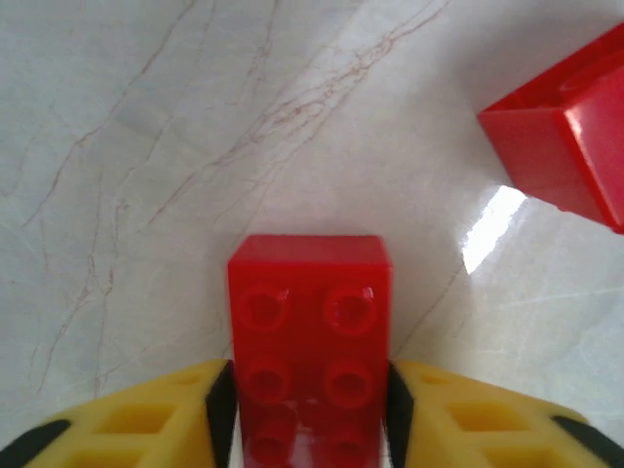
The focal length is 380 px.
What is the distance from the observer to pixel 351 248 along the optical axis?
0.080 metres

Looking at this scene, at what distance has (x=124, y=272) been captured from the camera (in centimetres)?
9.7

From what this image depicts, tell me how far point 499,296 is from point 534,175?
34 millimetres

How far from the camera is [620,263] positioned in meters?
0.085

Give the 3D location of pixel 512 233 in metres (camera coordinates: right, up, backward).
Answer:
(0.046, 0.000, -0.085)

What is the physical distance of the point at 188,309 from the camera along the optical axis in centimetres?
9.8

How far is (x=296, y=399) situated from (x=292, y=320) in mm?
19

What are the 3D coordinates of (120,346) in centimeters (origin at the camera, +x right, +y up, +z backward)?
(-5.0, -3.0, -10.3)

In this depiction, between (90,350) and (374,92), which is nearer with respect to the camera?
(374,92)

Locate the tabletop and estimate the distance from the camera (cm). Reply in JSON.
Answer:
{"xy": [146, 146], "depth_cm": 8.7}

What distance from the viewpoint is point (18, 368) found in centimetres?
10.9

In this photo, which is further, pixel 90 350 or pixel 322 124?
pixel 90 350

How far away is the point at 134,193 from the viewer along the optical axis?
9.0cm

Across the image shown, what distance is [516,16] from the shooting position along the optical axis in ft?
0.240

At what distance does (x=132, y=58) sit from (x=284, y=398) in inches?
3.11

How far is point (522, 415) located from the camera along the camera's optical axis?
62 mm

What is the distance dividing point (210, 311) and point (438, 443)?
0.201 ft
